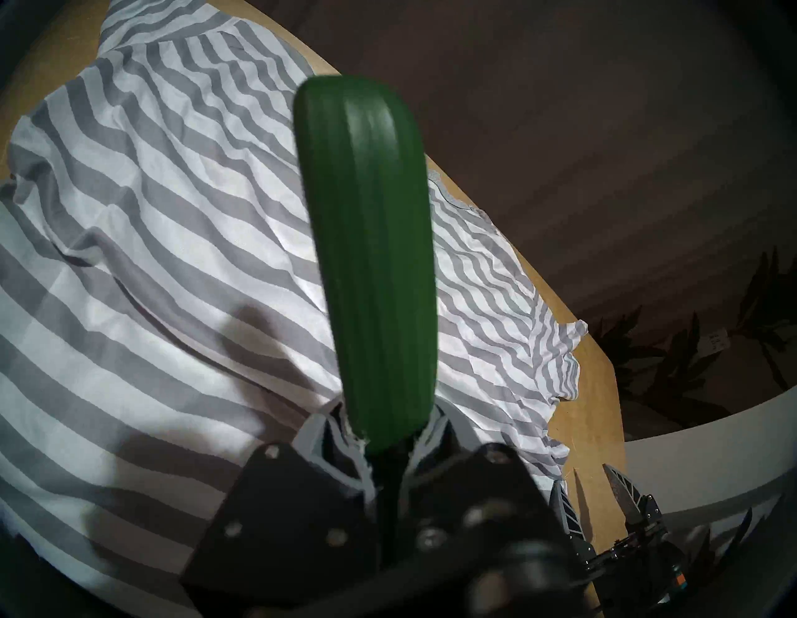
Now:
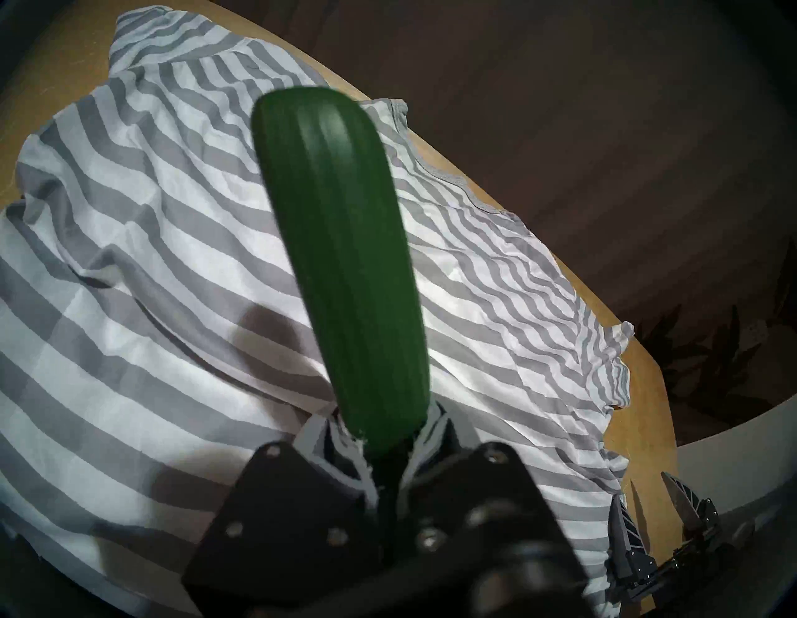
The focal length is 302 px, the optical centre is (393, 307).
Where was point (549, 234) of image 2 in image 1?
[516, 233]
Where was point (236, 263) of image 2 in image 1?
[211, 247]
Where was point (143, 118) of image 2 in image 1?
[127, 99]
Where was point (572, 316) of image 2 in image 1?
[529, 311]
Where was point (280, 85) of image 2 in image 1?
[264, 67]
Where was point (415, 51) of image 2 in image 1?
[404, 37]
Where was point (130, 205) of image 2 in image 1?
[112, 186]
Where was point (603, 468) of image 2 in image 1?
[545, 454]
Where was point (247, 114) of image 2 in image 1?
[229, 97]
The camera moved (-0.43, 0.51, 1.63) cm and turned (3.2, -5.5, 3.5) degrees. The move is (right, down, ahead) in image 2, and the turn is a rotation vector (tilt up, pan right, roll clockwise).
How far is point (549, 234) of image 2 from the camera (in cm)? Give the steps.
Same point in image 1: (516, 233)
Lens distortion: small
Corrected for the turn = (516, 233) rotated by (-3.2, 5.5, -3.5) degrees = (545, 239)
Parallax in y = 239 - 234 = 5 px, too small to triangulate
Depth ≈ 105.7 cm
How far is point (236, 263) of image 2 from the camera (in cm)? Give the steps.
Same point in image 1: (211, 247)
Lens distortion: too large to triangulate
Depth ≈ 16.7 cm
